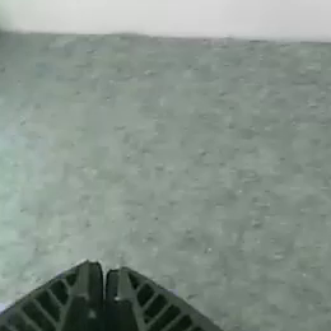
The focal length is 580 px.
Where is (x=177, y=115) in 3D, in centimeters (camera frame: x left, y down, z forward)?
(-1.0, -4.3, 50.2)

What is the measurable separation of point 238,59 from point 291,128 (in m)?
0.099

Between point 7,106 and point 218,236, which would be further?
point 7,106

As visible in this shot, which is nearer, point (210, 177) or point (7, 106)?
point (210, 177)

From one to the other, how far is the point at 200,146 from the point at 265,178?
0.064 metres

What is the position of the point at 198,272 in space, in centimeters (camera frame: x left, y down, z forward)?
(-2.3, 7.5, 40.4)

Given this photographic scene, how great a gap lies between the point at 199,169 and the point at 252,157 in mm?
42

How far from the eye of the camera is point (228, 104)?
492 mm

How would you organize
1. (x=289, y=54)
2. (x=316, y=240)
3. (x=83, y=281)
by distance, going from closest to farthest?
(x=83, y=281), (x=316, y=240), (x=289, y=54)

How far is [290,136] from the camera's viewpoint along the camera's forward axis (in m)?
0.453

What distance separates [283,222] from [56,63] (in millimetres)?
308

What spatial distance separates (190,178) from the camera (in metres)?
0.456

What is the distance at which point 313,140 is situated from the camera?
44.4cm

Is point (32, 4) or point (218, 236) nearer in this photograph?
point (218, 236)

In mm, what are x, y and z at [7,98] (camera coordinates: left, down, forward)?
(162, -69, 586)

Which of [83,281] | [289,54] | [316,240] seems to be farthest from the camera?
[289,54]

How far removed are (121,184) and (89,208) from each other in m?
0.033

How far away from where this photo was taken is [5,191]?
50.6cm

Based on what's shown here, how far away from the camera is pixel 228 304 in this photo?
38.3cm

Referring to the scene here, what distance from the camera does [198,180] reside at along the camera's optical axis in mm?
454

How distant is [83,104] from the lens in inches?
21.53

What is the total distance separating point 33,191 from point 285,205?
215 mm

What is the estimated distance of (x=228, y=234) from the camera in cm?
41.6
